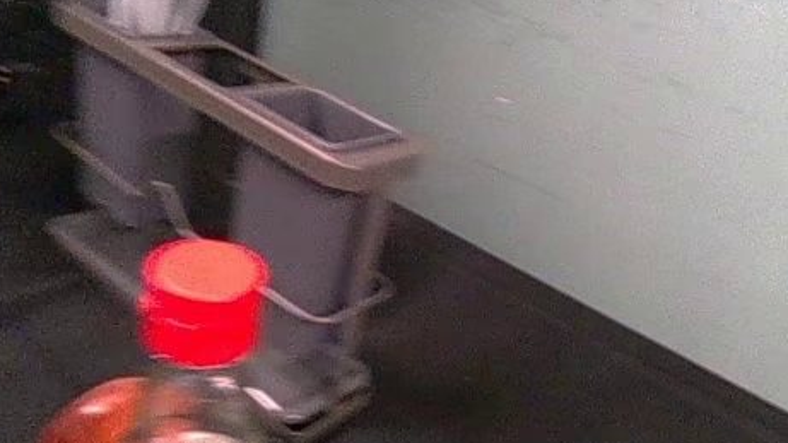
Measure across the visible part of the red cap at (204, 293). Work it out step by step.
True size ≈ 3.3 cm
Endpoints: (204, 240), (204, 365)
Size in pixels = 365 − 240 = 125 px
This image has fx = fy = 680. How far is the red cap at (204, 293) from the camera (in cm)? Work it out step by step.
Depth = focal length × true size / size in pixels = 680 × 3.3 / 125 = 18.0 cm
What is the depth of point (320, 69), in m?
1.02
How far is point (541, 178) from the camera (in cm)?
86.8
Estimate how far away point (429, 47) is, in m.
0.90
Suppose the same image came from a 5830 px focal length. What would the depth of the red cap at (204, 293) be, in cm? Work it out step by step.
Depth = focal length × true size / size in pixels = 5830 × 3.3 / 125 = 153.9 cm
